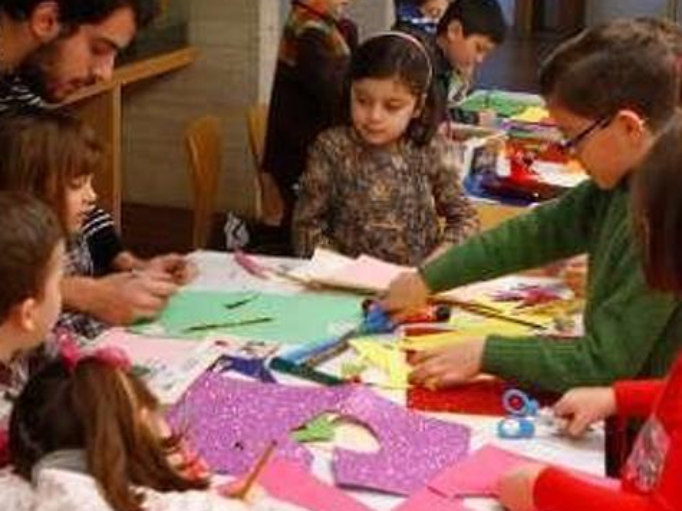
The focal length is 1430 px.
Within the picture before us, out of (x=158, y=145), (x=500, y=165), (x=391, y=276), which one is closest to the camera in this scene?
(x=391, y=276)

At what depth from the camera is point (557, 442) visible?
2047 mm

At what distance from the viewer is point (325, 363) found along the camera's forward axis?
2311 mm

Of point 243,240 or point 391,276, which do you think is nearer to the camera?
point 391,276

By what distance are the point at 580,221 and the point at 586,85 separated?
1.11 ft

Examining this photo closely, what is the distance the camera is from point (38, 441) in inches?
58.9

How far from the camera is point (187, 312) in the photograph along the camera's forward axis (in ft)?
8.35

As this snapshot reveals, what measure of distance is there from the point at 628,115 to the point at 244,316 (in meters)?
0.77

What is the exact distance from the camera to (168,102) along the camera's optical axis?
5.74 meters

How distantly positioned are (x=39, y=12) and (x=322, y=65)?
1939mm

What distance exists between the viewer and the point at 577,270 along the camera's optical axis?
277 cm

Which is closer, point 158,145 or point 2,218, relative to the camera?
point 2,218

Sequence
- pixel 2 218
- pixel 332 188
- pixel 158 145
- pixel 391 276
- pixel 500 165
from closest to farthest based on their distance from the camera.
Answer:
pixel 2 218 → pixel 391 276 → pixel 332 188 → pixel 500 165 → pixel 158 145

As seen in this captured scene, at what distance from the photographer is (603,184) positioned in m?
2.27

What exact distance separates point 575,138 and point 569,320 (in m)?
0.43

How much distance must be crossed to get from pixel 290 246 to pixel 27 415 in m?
2.18

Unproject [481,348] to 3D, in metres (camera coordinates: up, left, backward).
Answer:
(-0.14, -0.22, -2.21)

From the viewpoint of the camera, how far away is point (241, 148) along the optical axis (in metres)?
5.74

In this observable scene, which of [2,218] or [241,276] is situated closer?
[2,218]

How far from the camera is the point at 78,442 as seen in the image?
149 centimetres

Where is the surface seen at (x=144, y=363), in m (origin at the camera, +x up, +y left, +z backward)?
(-0.17, 0.31, -2.28)

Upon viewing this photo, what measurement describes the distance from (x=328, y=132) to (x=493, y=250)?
2.62ft

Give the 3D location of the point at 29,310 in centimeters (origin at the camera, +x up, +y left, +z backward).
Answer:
(-8, 43, -198)
